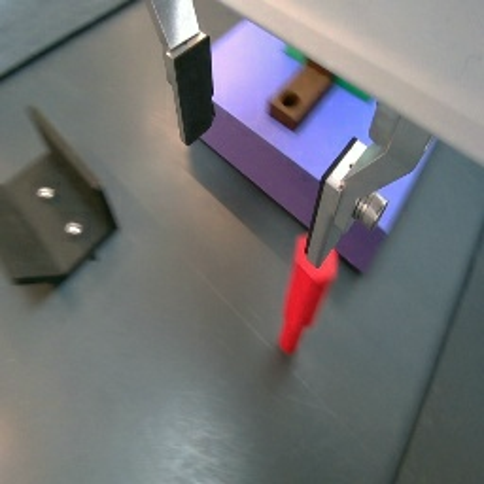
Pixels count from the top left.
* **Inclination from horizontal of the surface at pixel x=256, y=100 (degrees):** 1 deg
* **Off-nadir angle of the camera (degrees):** 34 deg
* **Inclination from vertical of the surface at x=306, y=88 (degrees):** 88 deg
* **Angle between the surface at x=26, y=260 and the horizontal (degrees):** 52 deg
